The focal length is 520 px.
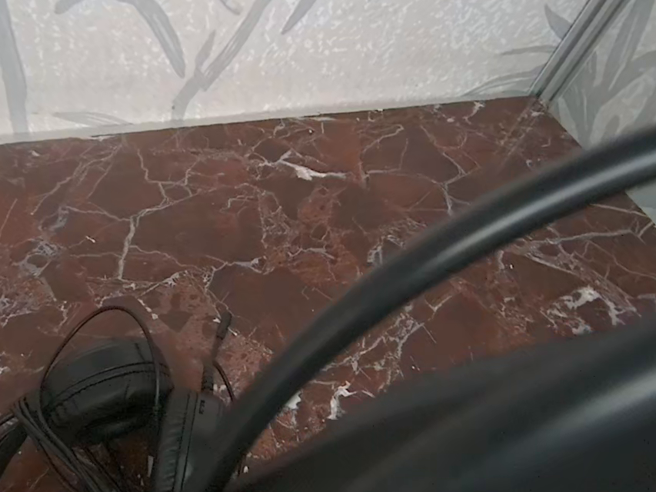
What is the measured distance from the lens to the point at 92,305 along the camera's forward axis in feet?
1.52

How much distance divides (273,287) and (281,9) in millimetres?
332

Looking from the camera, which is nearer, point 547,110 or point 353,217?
point 353,217

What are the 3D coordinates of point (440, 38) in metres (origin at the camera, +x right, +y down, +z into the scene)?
(0.142, -0.268, 0.827)

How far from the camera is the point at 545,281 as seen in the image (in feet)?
2.23

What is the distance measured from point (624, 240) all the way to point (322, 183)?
0.38 meters

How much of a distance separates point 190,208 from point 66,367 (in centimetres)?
28.1

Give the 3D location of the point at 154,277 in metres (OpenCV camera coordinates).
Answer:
(-0.178, 0.030, 0.506)

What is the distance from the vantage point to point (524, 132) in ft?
2.86

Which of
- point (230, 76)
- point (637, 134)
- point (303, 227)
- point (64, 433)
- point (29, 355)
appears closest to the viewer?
point (637, 134)

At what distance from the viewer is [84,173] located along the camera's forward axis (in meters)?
0.56

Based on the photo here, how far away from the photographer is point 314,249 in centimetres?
60.0

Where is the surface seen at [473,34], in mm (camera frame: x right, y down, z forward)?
(189, -276, 851)

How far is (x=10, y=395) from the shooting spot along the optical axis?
382 mm

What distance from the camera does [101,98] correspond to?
622mm

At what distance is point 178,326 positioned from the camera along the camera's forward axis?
480 millimetres

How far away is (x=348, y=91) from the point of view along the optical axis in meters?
0.81

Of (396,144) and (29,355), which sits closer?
(29,355)

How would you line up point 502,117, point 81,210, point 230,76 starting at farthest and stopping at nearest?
point 502,117
point 230,76
point 81,210

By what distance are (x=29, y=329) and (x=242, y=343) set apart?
0.20 m

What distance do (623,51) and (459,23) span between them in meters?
0.24

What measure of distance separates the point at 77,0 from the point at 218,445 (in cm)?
59.1

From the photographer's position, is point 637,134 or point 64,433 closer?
point 637,134
